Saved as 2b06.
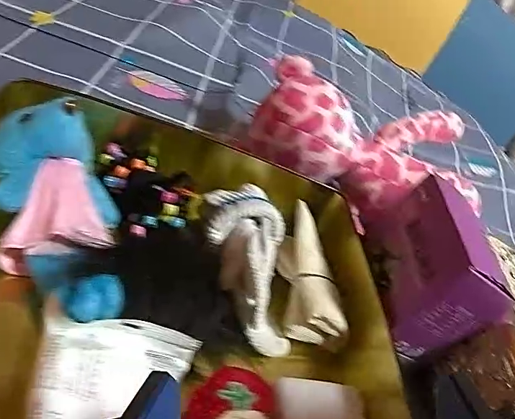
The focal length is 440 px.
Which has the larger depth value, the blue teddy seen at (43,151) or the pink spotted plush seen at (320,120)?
pink spotted plush

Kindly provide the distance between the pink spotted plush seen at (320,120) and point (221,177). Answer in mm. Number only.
94

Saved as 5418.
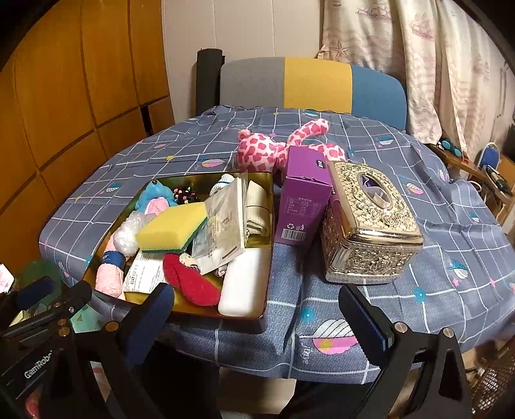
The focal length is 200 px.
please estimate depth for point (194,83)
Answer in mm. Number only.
1126

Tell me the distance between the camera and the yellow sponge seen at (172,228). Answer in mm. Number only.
227

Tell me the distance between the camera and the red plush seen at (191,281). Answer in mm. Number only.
216

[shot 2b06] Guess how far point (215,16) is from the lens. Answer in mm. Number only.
650

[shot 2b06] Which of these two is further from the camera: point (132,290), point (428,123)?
point (428,123)

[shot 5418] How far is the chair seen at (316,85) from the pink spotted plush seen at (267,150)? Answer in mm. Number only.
814

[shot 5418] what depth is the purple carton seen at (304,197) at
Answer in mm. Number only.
240

